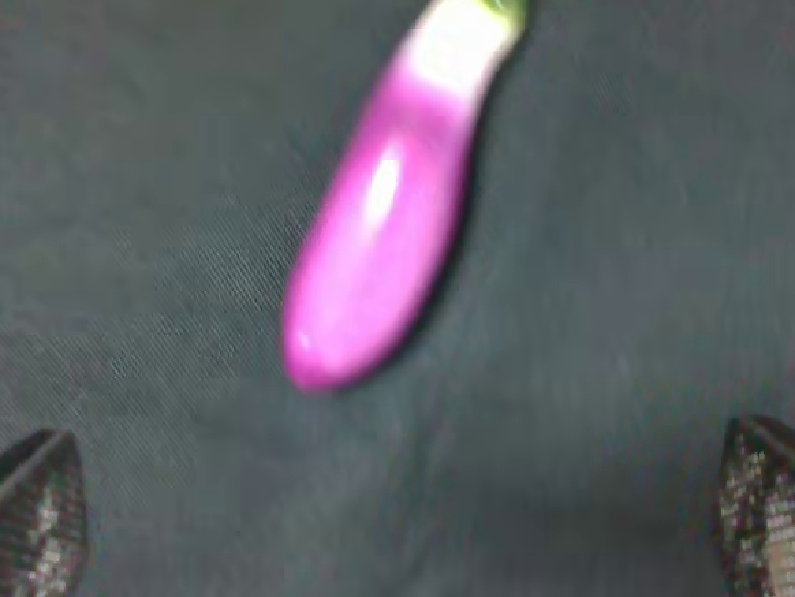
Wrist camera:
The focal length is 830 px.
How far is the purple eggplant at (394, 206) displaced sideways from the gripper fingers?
Right 1.1 centimetres.

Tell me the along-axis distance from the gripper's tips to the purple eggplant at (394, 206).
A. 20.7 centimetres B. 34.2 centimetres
A

